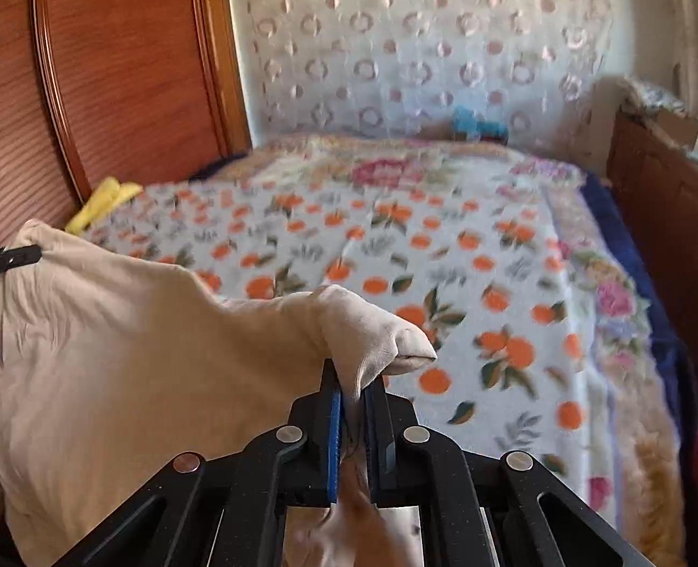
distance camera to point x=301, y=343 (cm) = 12.9
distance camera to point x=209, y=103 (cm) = 115.7
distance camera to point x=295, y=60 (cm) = 183.6
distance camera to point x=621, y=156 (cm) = 134.3
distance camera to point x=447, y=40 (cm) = 151.5
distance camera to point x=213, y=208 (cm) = 44.5
